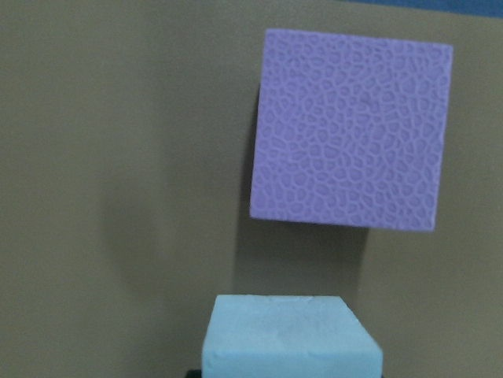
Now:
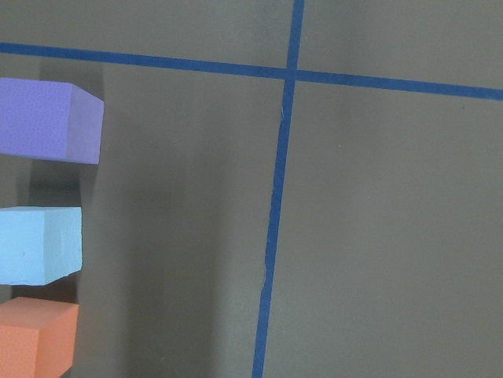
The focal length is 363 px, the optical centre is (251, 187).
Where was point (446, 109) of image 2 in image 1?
out of view
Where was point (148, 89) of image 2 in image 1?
[474, 62]
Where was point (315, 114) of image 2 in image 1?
out of view
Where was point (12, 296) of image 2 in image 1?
out of view
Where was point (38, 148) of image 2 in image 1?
[371, 209]
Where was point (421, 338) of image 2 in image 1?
out of view
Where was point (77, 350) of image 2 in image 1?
out of view
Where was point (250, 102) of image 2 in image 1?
out of view
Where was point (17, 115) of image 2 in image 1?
[317, 126]
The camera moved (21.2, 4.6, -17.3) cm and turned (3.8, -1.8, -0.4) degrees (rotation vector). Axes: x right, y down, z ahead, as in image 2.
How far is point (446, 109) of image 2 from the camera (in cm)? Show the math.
In image 1: out of view, so can't triangulate
Estimated depth ≈ 34.1 cm
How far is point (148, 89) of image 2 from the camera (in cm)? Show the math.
In image 1: (474, 62)
Lens distortion: small
With the camera's turn undone = (474, 62) rotated by (-3.8, 1.8, 0.4) degrees = (486, 88)
Parallax in x = 486 - 148 = 338 px
Pixels from centre = 486 - 251 = 235 px
Depth = (focal length × move right - pixels from centre × move ahead) / parallax = (363 × 21.2 - 235 × (-17.3)) / 338 = (7695.6 - (-4065.5)) / 338 = 11761.1 / 338 = 34.8 cm
